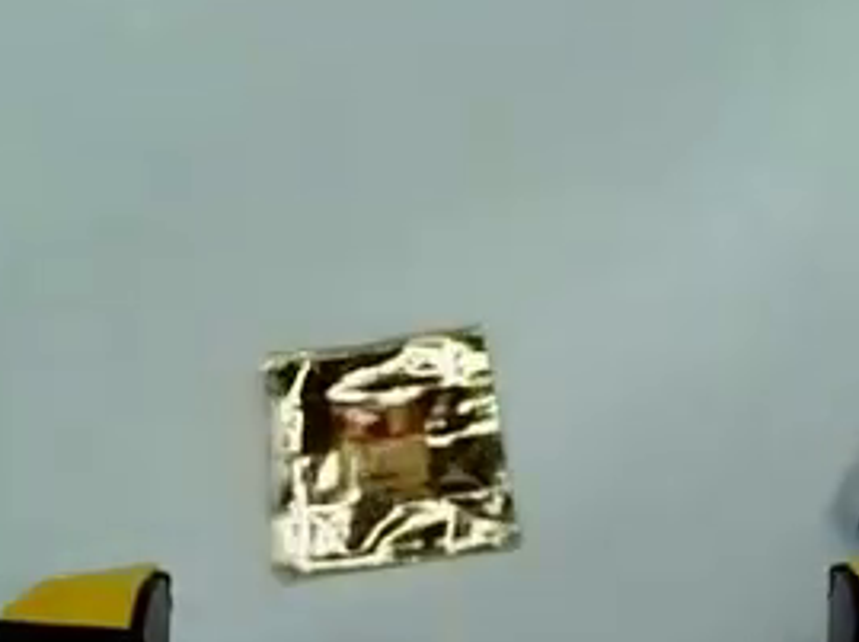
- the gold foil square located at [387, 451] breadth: 6 cm
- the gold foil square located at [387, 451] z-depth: 17 cm
